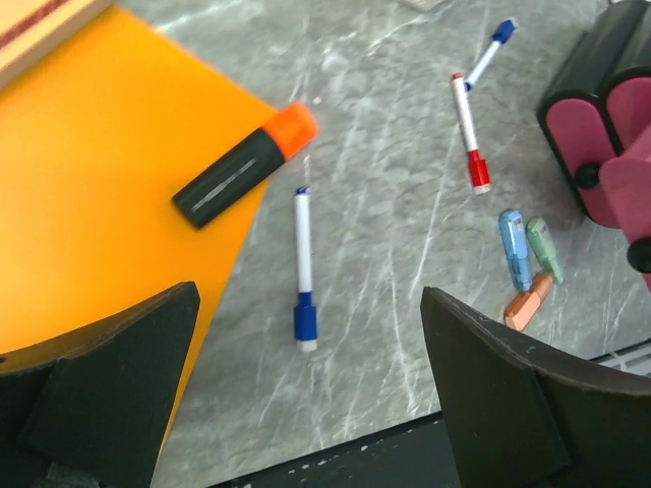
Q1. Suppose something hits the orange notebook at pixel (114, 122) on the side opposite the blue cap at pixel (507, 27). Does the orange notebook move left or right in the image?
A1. Right.

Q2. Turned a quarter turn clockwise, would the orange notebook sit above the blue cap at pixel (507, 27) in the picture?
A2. Yes.

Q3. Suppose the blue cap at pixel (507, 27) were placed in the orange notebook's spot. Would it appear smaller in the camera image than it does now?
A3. No.

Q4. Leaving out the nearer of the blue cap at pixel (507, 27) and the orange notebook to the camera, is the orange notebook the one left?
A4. No.

